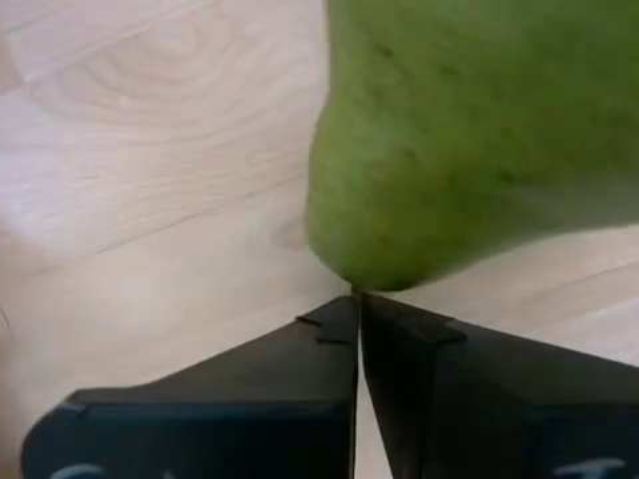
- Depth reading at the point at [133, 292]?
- 133 mm
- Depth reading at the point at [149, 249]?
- 130 mm
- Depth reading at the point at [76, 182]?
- 129 mm
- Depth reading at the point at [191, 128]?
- 121 mm
